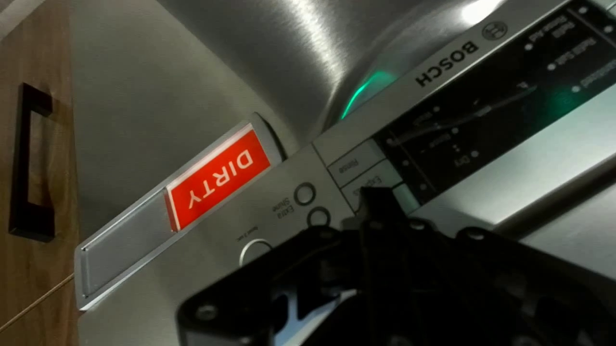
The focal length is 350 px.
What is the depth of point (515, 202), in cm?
15.7
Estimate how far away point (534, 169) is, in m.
0.158
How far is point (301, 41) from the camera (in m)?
0.263
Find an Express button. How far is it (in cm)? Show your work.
Position in the image: (370, 179)
Edge pixels: (346, 199), (395, 169)
Apparent span = √((395 - 346)² + (199 - 169)²) = 57 px
Real span ≈ 2.9 cm
Distance = focal length · real span / apparent span = 350 · 2.9 / 57 = 17.8 cm
